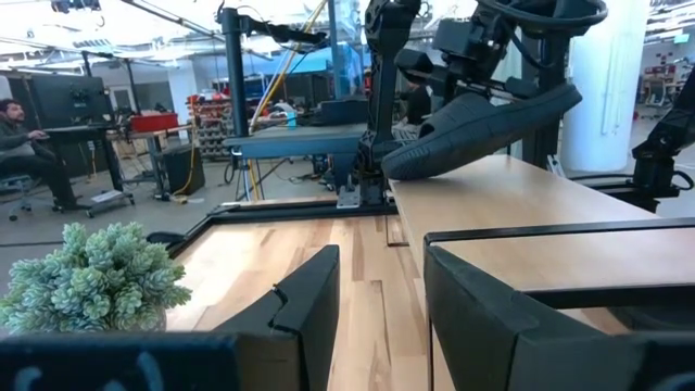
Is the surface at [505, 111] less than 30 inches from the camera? Yes.
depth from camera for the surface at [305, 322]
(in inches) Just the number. 2.4
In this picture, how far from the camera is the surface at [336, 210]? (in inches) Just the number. 28.8
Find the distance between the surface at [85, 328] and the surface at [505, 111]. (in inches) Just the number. 18.7
